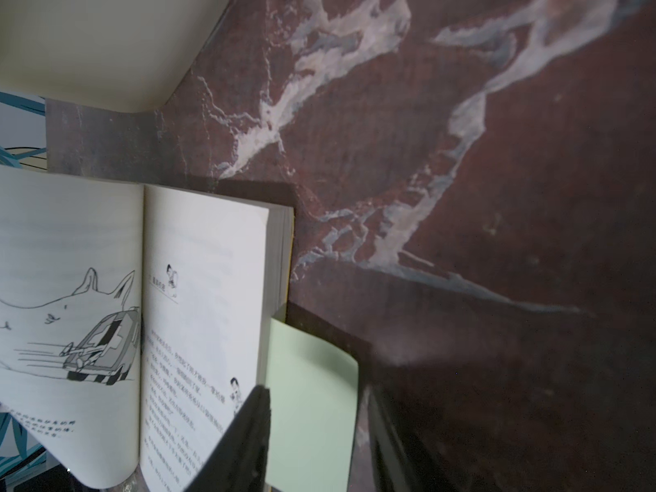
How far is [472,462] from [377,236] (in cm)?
6.9

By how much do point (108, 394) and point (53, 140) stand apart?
431 millimetres

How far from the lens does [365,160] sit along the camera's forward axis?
0.097 metres

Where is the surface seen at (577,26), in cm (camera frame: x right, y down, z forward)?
(5.6, -4.6, 6.4)

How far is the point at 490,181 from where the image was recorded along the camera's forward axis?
0.249 ft

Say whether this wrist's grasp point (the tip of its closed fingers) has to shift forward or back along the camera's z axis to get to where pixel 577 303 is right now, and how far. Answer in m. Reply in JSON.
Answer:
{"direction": "back", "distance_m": 0.028}

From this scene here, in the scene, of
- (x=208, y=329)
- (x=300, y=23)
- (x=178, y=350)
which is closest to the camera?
(x=300, y=23)

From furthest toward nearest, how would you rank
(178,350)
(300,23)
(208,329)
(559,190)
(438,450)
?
(178,350), (208,329), (300,23), (438,450), (559,190)

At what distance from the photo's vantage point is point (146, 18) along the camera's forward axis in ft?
0.399

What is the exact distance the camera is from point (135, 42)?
12.9 centimetres

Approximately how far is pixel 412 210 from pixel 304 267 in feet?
0.165

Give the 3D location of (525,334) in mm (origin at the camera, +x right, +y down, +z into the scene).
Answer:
(51, 21, 74)

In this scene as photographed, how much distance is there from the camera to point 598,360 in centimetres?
6.6

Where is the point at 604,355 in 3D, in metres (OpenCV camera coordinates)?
(0.063, 0.023, 0.066)

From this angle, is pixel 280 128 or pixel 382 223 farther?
pixel 280 128

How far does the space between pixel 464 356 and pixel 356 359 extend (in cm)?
3.8

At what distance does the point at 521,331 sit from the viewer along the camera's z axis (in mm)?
74

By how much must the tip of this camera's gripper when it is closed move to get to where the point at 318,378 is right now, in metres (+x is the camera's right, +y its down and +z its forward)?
(-0.001, 0.001, 0.018)

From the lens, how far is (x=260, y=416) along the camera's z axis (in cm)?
8.3

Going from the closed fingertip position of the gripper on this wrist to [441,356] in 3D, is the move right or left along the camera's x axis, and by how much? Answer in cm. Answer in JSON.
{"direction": "right", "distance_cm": 3.8}

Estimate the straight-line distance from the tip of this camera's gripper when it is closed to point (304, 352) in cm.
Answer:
2.2

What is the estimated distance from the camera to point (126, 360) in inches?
7.02

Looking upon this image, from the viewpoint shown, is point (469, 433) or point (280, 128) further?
point (280, 128)

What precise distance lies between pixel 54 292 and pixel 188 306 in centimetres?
6.6

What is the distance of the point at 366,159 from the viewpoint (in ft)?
0.318

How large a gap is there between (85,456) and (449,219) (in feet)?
0.861

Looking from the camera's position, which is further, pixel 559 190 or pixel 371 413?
pixel 371 413
